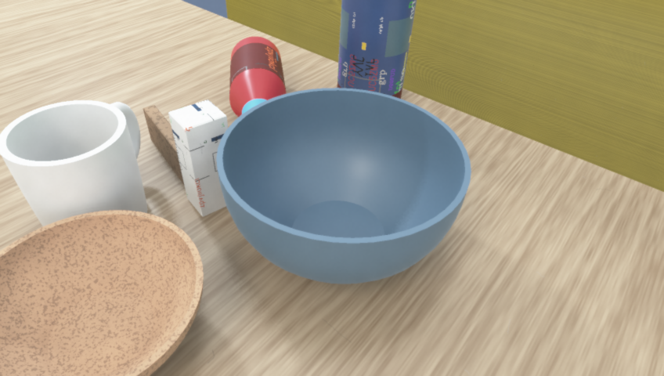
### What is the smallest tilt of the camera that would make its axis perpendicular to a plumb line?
about 41 degrees

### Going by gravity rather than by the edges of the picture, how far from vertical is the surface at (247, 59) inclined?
about 72 degrees

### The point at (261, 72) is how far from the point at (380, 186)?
about 15.1 cm

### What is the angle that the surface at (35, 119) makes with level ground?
about 89 degrees

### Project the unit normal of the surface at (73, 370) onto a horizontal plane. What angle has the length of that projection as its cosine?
about 90 degrees

